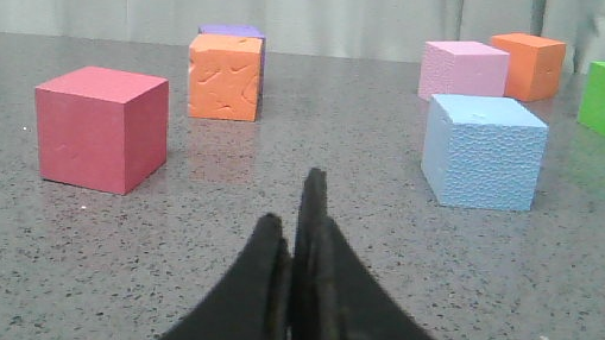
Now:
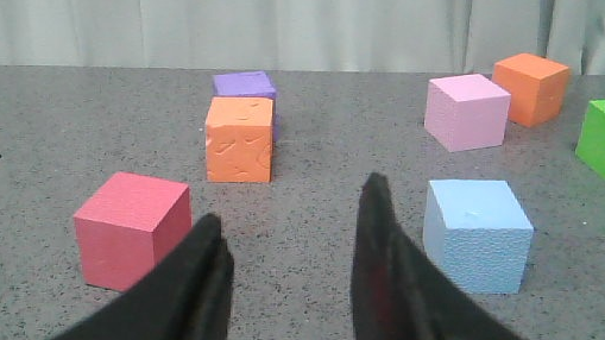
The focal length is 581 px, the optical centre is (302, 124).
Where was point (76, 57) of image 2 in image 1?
[54, 26]
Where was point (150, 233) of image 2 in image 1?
[122, 106]
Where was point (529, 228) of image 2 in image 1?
[544, 129]
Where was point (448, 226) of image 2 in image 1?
[455, 122]
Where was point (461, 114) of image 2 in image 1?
[459, 69]
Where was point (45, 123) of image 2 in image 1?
[14, 68]
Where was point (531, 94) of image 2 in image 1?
[529, 65]
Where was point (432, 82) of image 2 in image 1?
[428, 44]
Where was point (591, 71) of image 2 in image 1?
[583, 69]
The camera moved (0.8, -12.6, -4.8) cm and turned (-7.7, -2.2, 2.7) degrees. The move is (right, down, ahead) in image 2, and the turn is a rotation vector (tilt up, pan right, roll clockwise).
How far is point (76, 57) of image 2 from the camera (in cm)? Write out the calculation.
In image 1: (54, 26)
Lens distortion: small
With the camera's turn undone = (54, 26) rotated by (7.7, 2.2, -2.7) degrees = (67, -43)
Shift in y = -43 - 57 = -100 px
Pixels from centre = -43 - 124 = -167 px
Depth = (focal length * move down - pixels from centre * move ahead) / shift = (581 * (-12.6) - (-167) * (-4.8)) / (-100) = (-7320.6 - 801.6) / (-100) = -8122.2 / (-100) = 81.2 cm
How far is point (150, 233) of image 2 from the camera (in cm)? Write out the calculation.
In image 1: (122, 106)
Lens distortion: small
With the camera's turn undone = (122, 106) rotated by (7.7, 2.2, -2.7) degrees = (142, 36)
Shift in y = 36 - 233 = -197 px
Pixels from centre = 36 - 124 = -88 px
Depth = (focal length * move down - pixels from centre * move ahead) / shift = (581 * (-12.6) - (-88) * (-4.8)) / (-197) = (-7320.6 - 422.4) / (-197) = -7743 / (-197) = 39.3 cm
